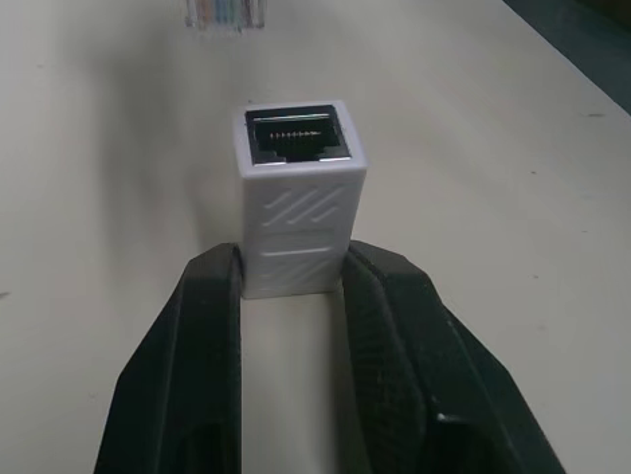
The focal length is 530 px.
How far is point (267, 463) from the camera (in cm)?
8.3
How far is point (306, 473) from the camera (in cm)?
8.2
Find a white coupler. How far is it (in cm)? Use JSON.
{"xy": [298, 203], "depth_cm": 8.7}
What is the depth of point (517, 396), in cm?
6.2
